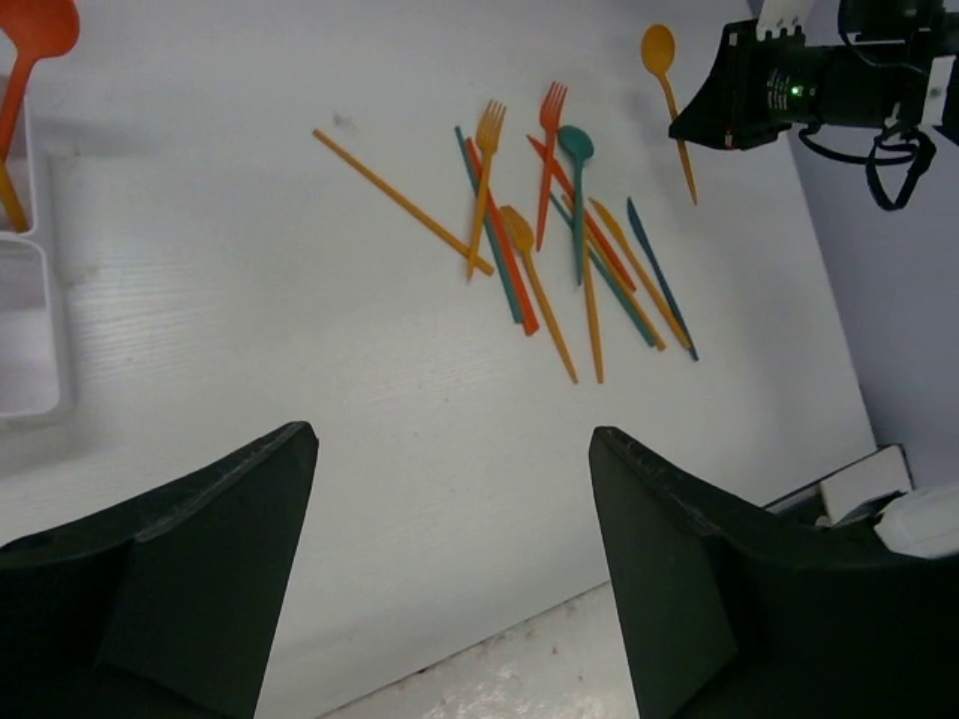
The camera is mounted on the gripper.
How far is it from the fingertips to the white container @ 35,366? Reply in plain English. Close to 0.337 metres.
How far is it from the fingertips to the orange spoon @ 41,29? Reply in plain English. Close to 0.336 metres.
